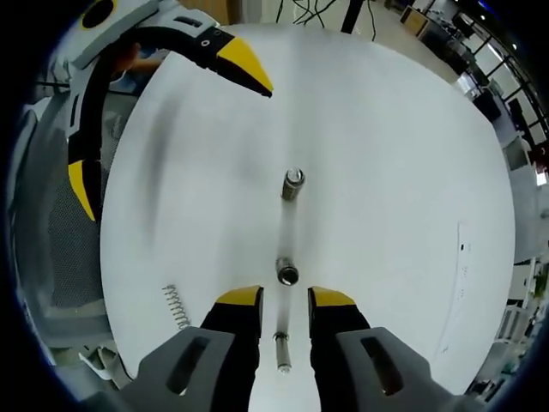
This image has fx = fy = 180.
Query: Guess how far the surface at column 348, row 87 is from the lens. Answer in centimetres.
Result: 22.0
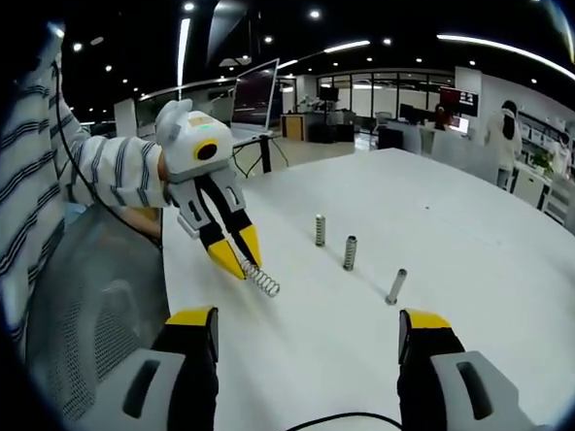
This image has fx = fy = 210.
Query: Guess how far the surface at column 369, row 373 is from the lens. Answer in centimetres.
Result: 15.7
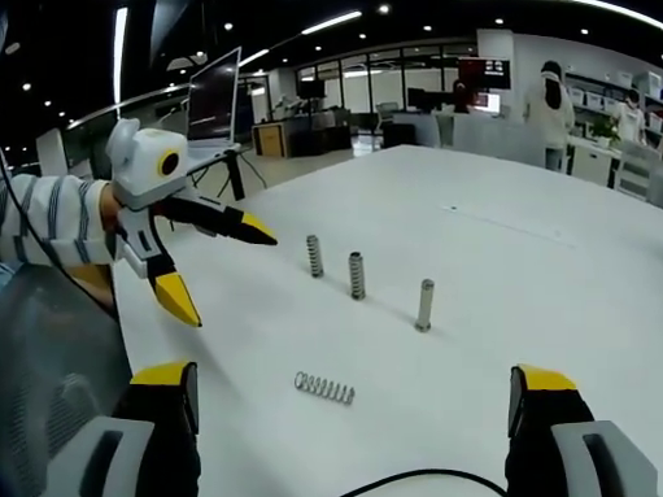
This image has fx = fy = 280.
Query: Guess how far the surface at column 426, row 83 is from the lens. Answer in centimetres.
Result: 481.5
